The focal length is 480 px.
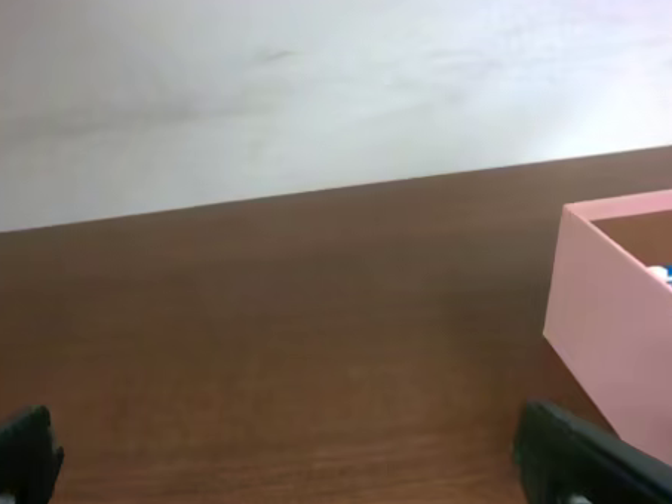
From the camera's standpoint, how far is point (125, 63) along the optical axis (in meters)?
0.54

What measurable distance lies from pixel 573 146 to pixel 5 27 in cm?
68.4

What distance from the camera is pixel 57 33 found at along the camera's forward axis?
1.687 feet

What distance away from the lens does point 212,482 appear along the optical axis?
270 millimetres

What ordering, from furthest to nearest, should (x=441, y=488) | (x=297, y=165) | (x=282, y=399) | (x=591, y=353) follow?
(x=297, y=165)
(x=282, y=399)
(x=591, y=353)
(x=441, y=488)

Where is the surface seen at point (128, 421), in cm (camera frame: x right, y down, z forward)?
(-14.2, 11.6, 31.5)

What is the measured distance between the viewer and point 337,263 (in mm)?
466

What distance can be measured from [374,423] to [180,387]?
14.2 cm

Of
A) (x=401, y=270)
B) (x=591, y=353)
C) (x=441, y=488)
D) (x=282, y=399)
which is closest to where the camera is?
(x=441, y=488)

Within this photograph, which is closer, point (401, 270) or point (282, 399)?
point (282, 399)

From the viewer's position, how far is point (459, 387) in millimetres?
319

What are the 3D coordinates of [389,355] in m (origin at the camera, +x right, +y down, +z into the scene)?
(0.037, 0.074, 0.351)

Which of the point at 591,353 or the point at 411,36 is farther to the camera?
the point at 411,36

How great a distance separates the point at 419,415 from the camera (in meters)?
0.30

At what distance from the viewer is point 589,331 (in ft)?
0.97

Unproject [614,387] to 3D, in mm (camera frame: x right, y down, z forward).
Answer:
(152, 75, 277)

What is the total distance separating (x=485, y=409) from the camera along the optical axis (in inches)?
11.86

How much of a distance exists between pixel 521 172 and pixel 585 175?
68 millimetres

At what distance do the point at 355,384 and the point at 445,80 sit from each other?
1.294 feet

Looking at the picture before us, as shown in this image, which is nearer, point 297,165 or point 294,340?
point 294,340

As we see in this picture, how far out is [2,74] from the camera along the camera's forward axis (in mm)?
529

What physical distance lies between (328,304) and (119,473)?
20.2cm

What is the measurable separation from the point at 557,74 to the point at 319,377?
462 mm
